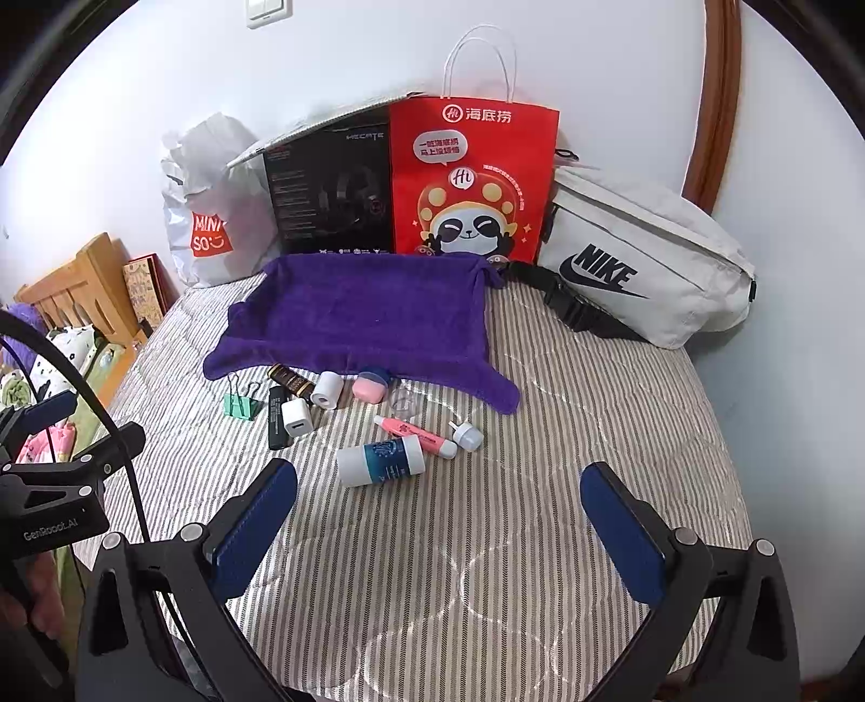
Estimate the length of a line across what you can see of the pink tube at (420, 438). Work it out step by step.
Actual span ≈ 9.0 cm
Endpoints: (373, 419), (456, 453)
Apparent span = sqrt((456 - 373)^2 + (453 - 419)^2) = 90 px
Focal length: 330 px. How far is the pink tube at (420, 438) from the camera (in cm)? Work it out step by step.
Depth = focal length * actual span / apparent span = 330 * 9.0 / 90 = 33.0 cm
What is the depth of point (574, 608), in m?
0.207
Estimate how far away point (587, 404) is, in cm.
35.0
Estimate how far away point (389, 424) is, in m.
0.322
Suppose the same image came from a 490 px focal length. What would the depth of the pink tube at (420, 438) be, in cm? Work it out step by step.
Depth = focal length * actual span / apparent span = 490 * 9.0 / 90 = 49.0 cm
